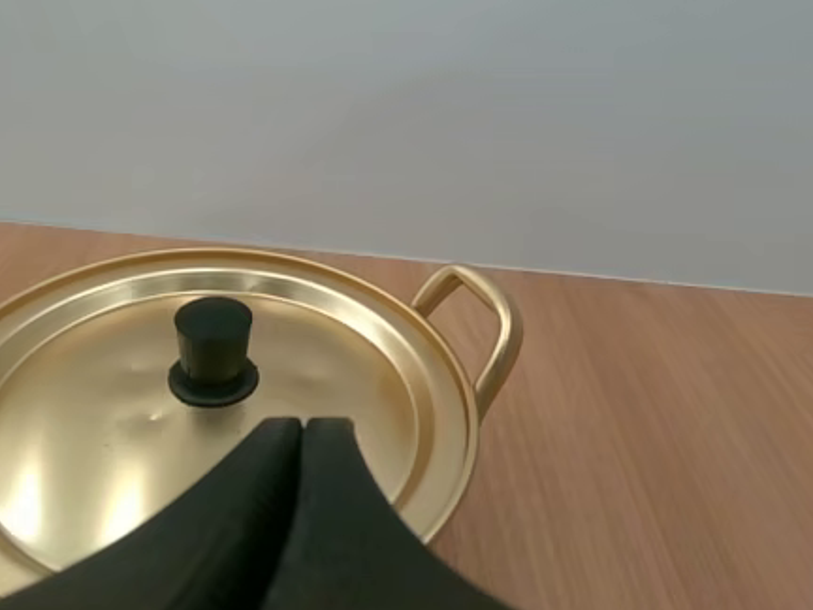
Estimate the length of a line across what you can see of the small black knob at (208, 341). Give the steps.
Real span: about 3.2 cm
Opposite edges: (203, 297), (216, 407)
Span in pixels = sqrt((216 - 203)^2 + (407 - 297)^2) = 111 px
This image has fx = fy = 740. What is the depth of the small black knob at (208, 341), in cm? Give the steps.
Distance = focal length * real span / span in pixels = 740 * 3.2 / 111 = 21.3 cm
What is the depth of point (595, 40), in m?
0.381
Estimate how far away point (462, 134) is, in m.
0.408
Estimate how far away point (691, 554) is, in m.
0.282
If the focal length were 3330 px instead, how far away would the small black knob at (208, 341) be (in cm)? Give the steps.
Distance = focal length * real span / span in pixels = 3330 * 3.2 / 111 = 96.0 cm
